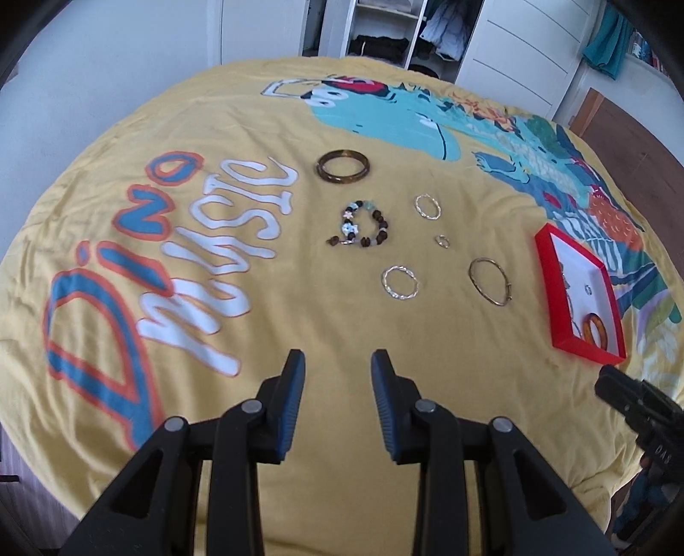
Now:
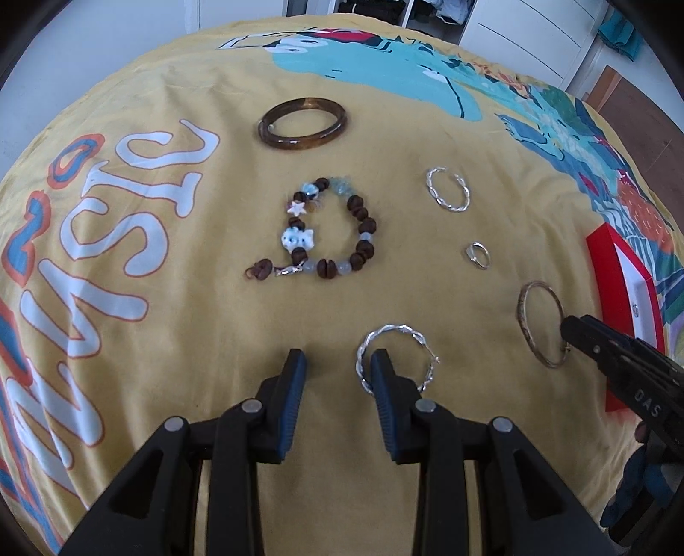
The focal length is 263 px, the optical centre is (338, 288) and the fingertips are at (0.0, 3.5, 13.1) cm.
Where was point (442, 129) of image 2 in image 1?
[428, 170]
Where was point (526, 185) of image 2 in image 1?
[484, 203]
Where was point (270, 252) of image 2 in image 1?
[337, 233]
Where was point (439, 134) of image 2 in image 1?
[426, 174]
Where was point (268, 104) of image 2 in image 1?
[319, 151]
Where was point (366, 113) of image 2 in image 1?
[381, 161]
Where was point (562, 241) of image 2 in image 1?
[507, 237]
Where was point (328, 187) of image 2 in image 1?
[362, 205]
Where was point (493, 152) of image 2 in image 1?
[463, 183]
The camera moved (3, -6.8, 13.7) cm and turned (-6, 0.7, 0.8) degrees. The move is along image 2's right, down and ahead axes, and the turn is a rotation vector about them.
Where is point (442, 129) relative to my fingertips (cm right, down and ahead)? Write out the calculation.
In image 1: (428, 170)
Lens distortion: too large to triangulate
Depth by eye ≈ 21.5 cm
Right of the camera ≈ 10.5 cm
Down from the camera ≈ -16.0 cm
Offset = (right, down, depth) − fingertips = (10.5, -16.0, 21.5) − (0.0, 3.5, 13.1) = (10.5, -19.5, 8.4) cm
If I closed now, would that point be between the fingertips? no
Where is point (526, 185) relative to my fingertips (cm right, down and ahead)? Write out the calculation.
In image 1: (484, 203)
Lens distortion: too large to triangulate
Depth by eye ≈ 20.9 cm
Right of the camera ≈ 19.7 cm
Down from the camera ≈ -10.8 cm
Offset = (right, down, depth) − fingertips = (19.7, -10.8, 20.9) − (0.0, 3.5, 13.1) = (19.7, -14.3, 7.8) cm
If I closed now, would that point be between the fingertips? no
